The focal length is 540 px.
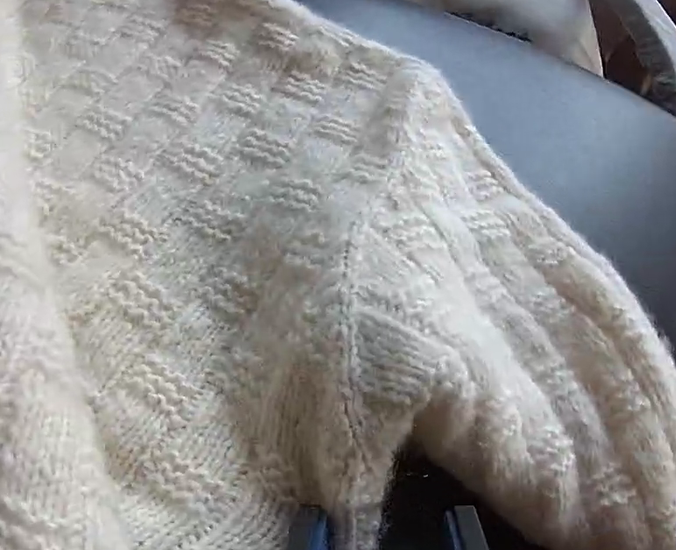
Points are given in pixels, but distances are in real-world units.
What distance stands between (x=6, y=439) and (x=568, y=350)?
13.9 centimetres

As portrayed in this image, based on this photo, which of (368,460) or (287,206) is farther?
(287,206)

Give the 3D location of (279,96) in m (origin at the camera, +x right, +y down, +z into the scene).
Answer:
(-0.022, -0.066, 0.190)

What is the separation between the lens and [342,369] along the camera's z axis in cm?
11.8

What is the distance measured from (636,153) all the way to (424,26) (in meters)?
0.141

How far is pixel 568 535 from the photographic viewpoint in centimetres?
11.4

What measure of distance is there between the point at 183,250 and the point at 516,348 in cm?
9.7

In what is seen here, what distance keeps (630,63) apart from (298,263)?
1.757ft

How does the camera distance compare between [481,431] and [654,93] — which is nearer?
[481,431]

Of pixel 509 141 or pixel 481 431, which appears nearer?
pixel 481 431

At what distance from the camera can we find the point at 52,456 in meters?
0.098

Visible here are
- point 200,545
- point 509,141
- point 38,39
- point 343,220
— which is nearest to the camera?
point 200,545

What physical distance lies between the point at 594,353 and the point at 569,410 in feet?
0.061

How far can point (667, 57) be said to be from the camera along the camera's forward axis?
0.431m

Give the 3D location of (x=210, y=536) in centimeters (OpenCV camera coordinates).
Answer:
(-3.0, 5.8, 11.0)

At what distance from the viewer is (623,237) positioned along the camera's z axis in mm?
230

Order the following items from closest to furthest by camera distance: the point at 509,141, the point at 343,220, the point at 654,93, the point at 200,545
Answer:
the point at 200,545 < the point at 343,220 < the point at 509,141 < the point at 654,93

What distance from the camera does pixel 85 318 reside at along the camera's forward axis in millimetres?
135

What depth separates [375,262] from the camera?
134 millimetres

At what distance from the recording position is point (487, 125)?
246 millimetres

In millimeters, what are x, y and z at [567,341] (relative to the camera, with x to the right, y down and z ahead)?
(62, 17, 136)

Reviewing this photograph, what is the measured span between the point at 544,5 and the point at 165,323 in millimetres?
605

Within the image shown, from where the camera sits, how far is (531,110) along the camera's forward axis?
26.6cm
